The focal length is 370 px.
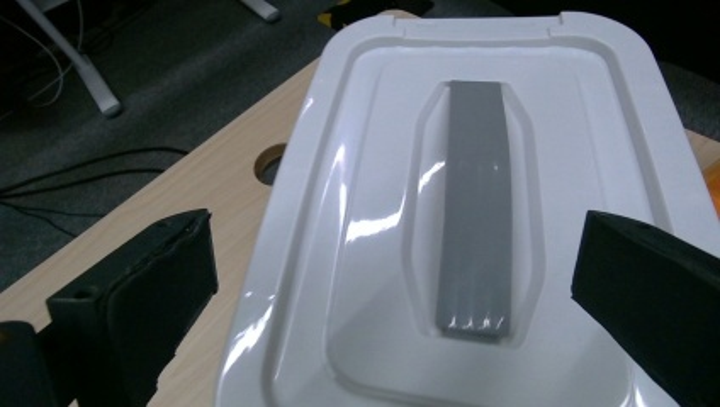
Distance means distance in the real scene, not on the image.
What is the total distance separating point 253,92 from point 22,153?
88.3cm

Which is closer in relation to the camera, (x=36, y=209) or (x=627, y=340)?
(x=627, y=340)

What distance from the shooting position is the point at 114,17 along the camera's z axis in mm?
1773

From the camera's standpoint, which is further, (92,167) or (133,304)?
(92,167)

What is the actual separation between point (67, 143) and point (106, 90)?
0.821ft

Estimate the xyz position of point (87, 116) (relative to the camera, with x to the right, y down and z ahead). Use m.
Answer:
(-1.051, -0.336, 1.415)

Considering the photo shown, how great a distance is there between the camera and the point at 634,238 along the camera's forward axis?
0.071 m

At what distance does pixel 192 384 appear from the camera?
0.254 m

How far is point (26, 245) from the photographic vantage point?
112.5cm

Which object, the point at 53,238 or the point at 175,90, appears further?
the point at 175,90

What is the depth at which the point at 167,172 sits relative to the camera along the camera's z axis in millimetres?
361

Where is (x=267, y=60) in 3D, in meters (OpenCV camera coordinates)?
(-0.359, -0.565, 1.452)

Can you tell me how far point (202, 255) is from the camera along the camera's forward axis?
0.265ft

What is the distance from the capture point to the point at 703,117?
0.979 metres

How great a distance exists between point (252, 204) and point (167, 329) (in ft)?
0.873

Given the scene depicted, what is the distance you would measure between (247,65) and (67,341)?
1.556 meters

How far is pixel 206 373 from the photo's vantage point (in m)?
0.256
